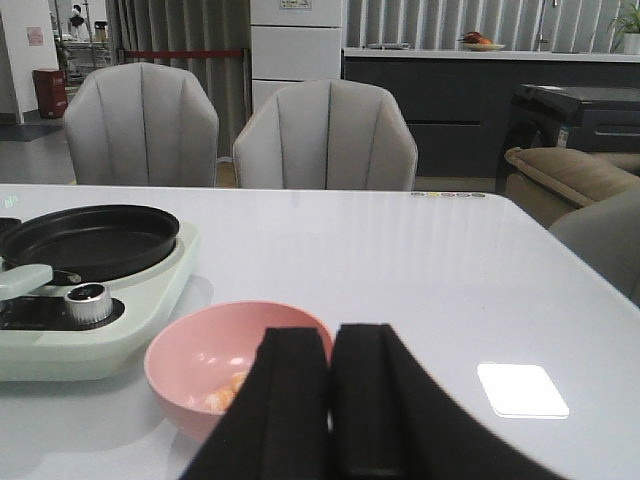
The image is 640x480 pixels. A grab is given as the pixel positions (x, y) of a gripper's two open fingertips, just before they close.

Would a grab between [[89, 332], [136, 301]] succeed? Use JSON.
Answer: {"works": false, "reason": "slips"}

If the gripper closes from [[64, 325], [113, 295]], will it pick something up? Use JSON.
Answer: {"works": true}

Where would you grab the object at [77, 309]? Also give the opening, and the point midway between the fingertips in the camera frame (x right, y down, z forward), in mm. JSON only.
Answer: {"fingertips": [[50, 317], [127, 302]], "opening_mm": 54, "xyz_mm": [-175, 63, 382]}

